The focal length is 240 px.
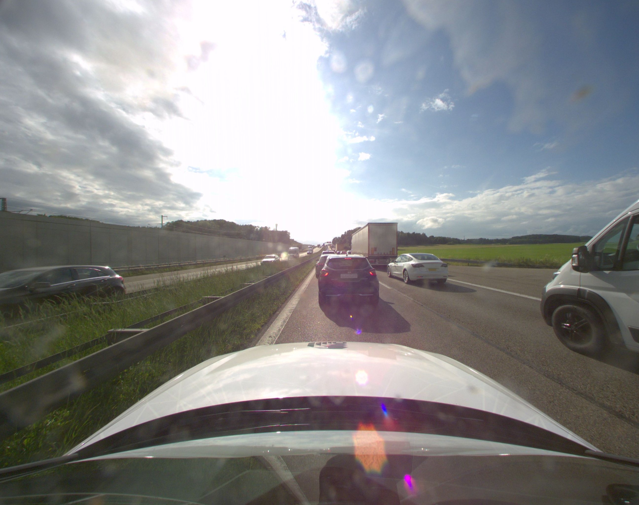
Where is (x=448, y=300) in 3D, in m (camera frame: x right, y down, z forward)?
(3.77, 1.49, 7.26)

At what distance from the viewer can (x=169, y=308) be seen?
4038mm

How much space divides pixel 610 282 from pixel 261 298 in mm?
6097

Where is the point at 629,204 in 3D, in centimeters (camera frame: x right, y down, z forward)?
(381, -58, 298)

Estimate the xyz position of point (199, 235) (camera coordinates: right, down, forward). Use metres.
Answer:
(-24.33, -3.02, 46.58)

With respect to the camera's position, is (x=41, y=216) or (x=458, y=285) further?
(x=41, y=216)

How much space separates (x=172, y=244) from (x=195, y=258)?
6955mm

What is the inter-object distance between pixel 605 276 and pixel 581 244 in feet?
1.76

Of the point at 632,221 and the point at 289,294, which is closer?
the point at 632,221

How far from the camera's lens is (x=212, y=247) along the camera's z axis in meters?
51.7

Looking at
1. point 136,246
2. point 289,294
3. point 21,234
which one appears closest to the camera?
point 289,294

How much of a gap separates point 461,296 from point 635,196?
5422mm

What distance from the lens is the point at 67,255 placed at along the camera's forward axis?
903 inches

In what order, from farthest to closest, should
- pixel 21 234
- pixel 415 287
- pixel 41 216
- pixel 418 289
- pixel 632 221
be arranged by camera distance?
pixel 41 216 > pixel 21 234 > pixel 415 287 > pixel 418 289 > pixel 632 221

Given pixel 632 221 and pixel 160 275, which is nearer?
pixel 632 221

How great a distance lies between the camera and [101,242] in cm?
2630

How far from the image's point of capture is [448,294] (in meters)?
8.28

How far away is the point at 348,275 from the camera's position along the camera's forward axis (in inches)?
262

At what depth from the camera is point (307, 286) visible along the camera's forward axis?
10.8 m

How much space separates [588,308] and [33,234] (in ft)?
109

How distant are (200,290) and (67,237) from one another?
28.3m

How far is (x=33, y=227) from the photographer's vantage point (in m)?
20.2

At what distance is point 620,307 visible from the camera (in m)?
3.01
